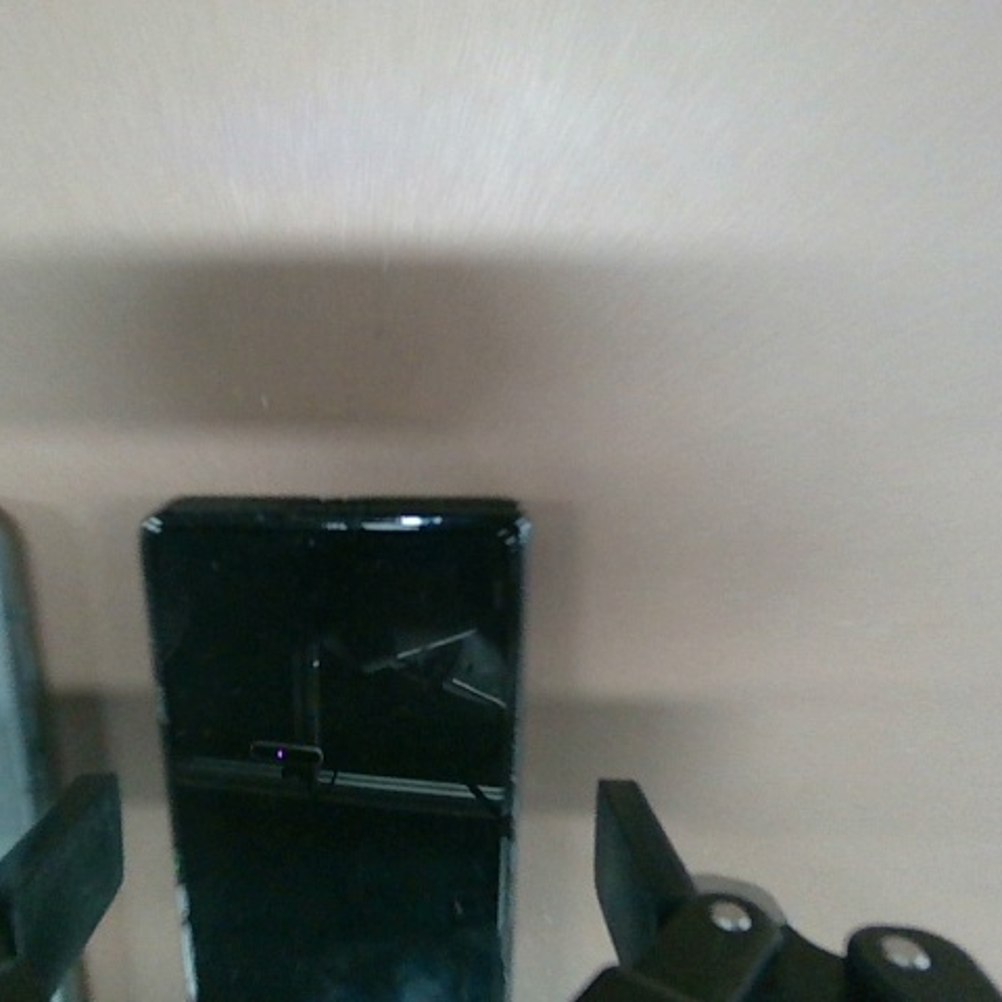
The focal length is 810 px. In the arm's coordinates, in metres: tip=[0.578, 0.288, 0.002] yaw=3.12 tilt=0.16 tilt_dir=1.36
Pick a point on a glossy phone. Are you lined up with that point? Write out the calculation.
Glossy phone: at (341, 723)
Going straight down, the gripper lands at: (367, 798)
Error right in the image: about -0.004 m
Error up in the image: about 0.022 m
Image right, in the arm's axes = (cos(yaw), sin(yaw)) = (cos(3.12), sin(3.12)) = (-1.000, 0.022)
Image up, in the arm's axes = (-sin(yaw), cos(yaw)) = (-0.022, -1.000)
Move = error right * image right + error up * image up = -0.004 * (-1.000, 0.022) + 0.022 * (-0.022, -1.000) = (0.004, -0.022) m
Goal = tip + move = (0.578, 0.288) + (0.004, -0.022) = (0.582, 0.266) m
Length of the move = sqrt(0.004^2 + (-0.022)^2) = 0.022 m
Lined up (within 0.02 m)? 0.022 >= 0.02, so no
